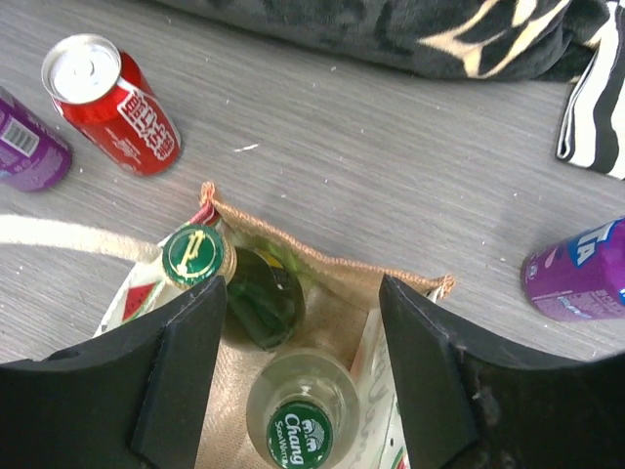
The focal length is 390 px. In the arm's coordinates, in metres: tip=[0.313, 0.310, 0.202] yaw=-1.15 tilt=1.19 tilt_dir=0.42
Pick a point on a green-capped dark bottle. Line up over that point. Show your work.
Green-capped dark bottle: pixel (266, 295)
Going straight down, the gripper lands at: (308, 327)
Offset right in the picture ≈ -0.020 m
Offset up in the picture ≈ 0.005 m
Picture right, in the arm's axes = (cos(yaw), sin(yaw)) = (cos(-1.15), sin(-1.15)) = (0.408, -0.913)
Picture up, in the arm's axes = (-sin(yaw), cos(yaw)) = (0.913, 0.408)
Move = offset right · picture right + offset up · picture up = -0.020 · (0.408, -0.913) + 0.005 · (0.913, 0.408) = (-0.004, 0.020) m
Target = tip + move = (0.313, 0.310) + (-0.004, 0.020) = (0.309, 0.330) m
Distance to move = √((-0.004)² + 0.020²) = 0.02040 m
Already lined up (within 0.02 m)? 0.02040 ≥ 0.02, so no
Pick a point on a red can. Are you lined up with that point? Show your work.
Red can: pixel (99, 88)
Going straight down, the gripper lands at: (308, 327)
Offset right in the picture ≈ -0.138 m
Offset up in the picture ≈ 0.146 m
Picture right, in the arm's axes = (cos(yaw), sin(yaw)) = (cos(-1.15), sin(-1.15)) = (0.408, -0.913)
Picture up, in the arm's axes = (-sin(yaw), cos(yaw)) = (0.913, 0.408)
Move = offset right · picture right + offset up · picture up = -0.138 · (0.408, -0.913) + 0.146 · (0.913, 0.408) = (0.077, 0.186) m
Target = tip + move = (0.313, 0.310) + (0.077, 0.186) = (0.390, 0.496) m
Distance to move = √(0.077² + 0.186²) = 0.201 m
Lined up (within 0.02 m)? 0.201 ≥ 0.02, so no
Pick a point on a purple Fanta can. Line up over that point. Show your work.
Purple Fanta can: pixel (573, 280)
Going straight down, the gripper lands at: (308, 327)
Offset right in the picture ≈ 0.185 m
Offset up in the picture ≈ 0.025 m
Picture right, in the arm's axes = (cos(yaw), sin(yaw)) = (cos(-1.15), sin(-1.15)) = (0.408, -0.913)
Picture up, in the arm's axes = (-sin(yaw), cos(yaw)) = (0.913, 0.408)
Move = offset right · picture right + offset up · picture up = 0.185 · (0.408, -0.913) + 0.025 · (0.913, 0.408) = (0.098, -0.159) m
Target = tip + move = (0.313, 0.310) + (0.098, -0.159) = (0.411, 0.151) m
Distance to move = √(0.098² + (-0.159)²) = 0.187 m
Already lined up (within 0.02 m)? 0.187 ≥ 0.02, so no
